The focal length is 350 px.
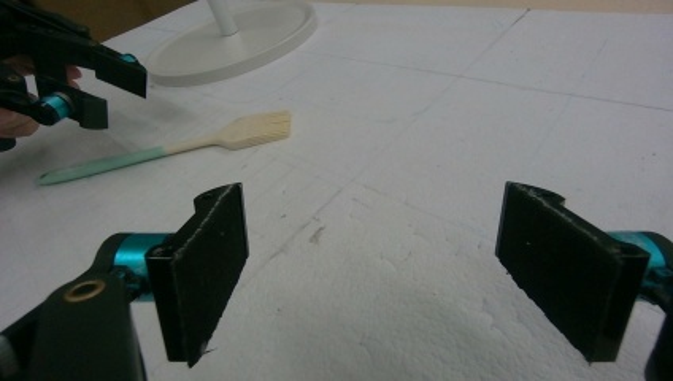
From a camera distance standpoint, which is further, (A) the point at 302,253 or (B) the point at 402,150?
(B) the point at 402,150

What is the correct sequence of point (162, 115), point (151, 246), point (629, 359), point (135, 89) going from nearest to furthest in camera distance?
point (151, 246)
point (629, 359)
point (135, 89)
point (162, 115)

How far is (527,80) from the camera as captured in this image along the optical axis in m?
0.23

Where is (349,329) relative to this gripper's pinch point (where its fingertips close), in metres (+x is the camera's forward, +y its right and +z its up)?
(0.019, -0.004, -0.046)

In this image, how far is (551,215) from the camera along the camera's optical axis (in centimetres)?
7.8

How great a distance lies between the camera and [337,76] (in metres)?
0.29

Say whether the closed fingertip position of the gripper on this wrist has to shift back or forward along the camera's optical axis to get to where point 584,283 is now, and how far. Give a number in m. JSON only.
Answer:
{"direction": "back", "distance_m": 0.044}

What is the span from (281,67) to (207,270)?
0.29 meters

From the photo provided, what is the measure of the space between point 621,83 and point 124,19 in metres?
1.98

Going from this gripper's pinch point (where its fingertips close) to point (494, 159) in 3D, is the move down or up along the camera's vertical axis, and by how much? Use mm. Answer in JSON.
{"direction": "up", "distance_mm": 22}

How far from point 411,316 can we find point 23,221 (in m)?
0.27

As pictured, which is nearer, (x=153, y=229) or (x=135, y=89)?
(x=153, y=229)

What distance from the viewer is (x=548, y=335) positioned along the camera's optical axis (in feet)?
0.37

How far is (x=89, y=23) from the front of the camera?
1531 millimetres

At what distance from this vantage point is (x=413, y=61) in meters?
0.28

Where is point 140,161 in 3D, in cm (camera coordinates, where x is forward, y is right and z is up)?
(25.5, -14.5, 2.1)

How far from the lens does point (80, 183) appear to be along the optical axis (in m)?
0.25

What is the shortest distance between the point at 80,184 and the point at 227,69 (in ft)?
0.53

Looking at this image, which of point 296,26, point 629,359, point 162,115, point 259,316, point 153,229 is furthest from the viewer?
point 296,26

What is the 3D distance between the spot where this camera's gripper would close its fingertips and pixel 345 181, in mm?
81

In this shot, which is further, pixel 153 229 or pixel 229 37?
pixel 229 37

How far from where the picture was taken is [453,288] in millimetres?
134

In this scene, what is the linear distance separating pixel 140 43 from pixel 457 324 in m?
0.59

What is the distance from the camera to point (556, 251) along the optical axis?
76mm

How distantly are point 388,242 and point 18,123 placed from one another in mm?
281

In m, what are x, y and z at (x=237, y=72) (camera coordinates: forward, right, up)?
(0.338, -0.097, 0.116)

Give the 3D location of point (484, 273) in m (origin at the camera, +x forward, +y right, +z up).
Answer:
(0.135, 0.058, -0.033)
